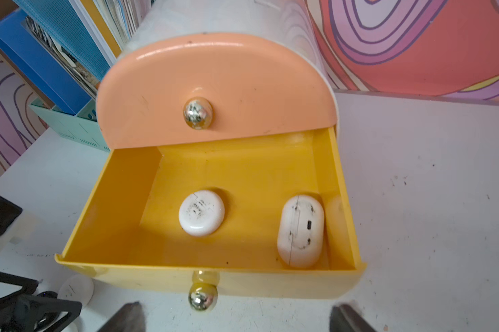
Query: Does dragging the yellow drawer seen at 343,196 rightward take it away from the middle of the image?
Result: Yes.
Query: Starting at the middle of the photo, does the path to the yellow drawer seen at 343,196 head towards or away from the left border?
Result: Away from.
